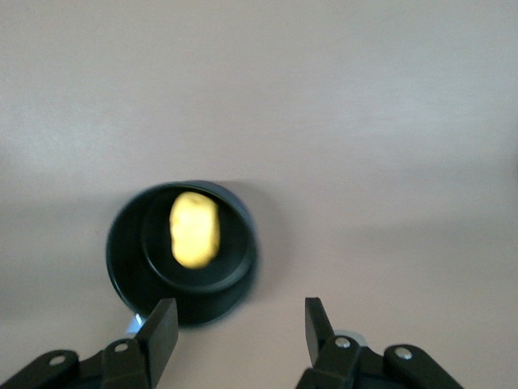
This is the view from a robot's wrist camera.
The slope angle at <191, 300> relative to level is 77°.
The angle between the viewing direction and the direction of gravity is 8°.
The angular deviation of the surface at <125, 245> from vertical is 2°.
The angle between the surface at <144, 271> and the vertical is 8°.
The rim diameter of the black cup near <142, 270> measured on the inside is 161 millimetres.
